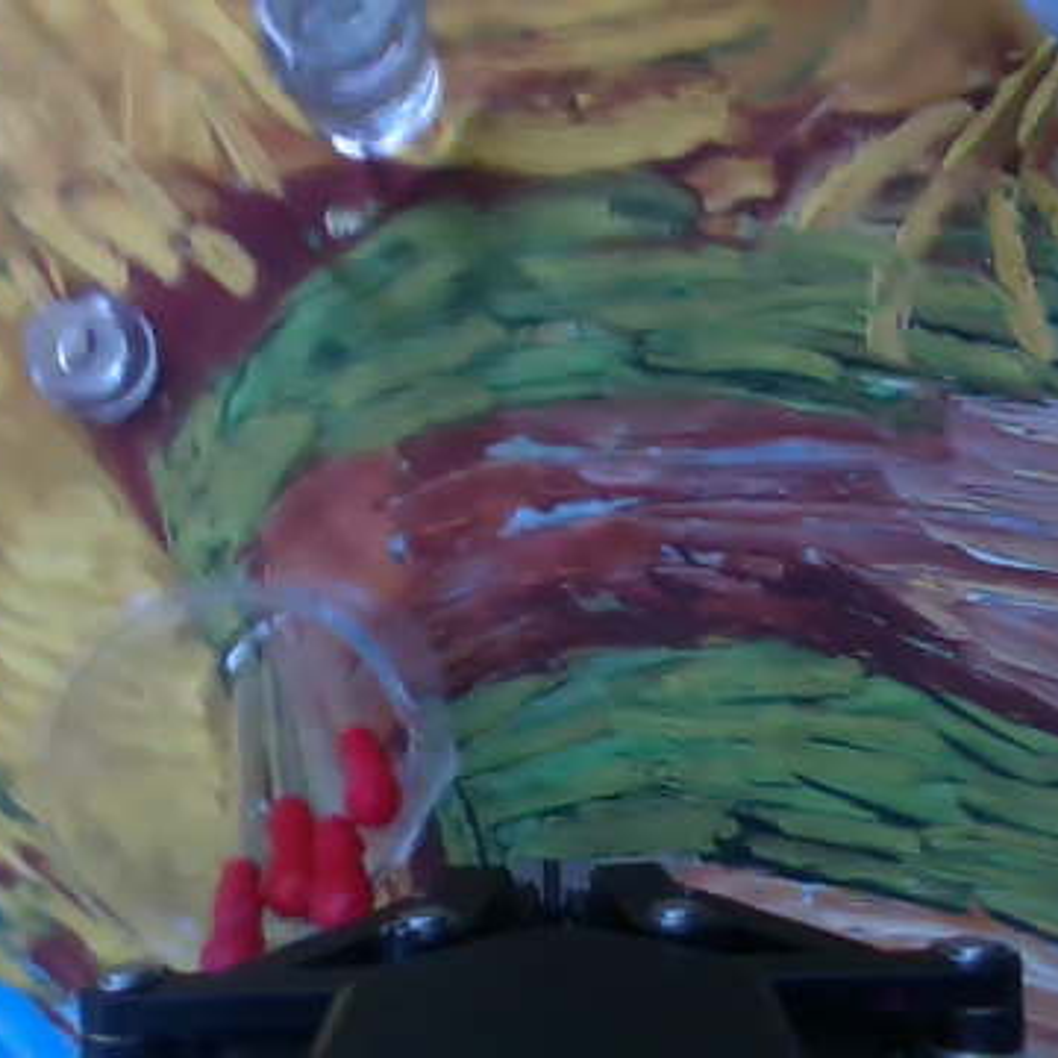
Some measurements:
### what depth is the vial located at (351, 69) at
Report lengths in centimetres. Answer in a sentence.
The estimated depth of the vial located at (351, 69) from the camera is 34 cm.

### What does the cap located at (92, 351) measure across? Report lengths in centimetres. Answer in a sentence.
The cap located at (92, 351) is roughly 4 cm across.

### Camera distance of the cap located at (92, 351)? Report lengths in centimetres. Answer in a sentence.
The cap located at (92, 351) has a depth from the camera of 40 cm.

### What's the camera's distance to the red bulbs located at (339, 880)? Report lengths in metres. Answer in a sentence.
The red bulbs located at (339, 880) lies at roughly 0.29 m from the camera.

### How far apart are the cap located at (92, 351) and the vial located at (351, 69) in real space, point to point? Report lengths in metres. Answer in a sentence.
A string stretched from the cap located at (92, 351) to the vial located at (351, 69) would measure 0.13 m.

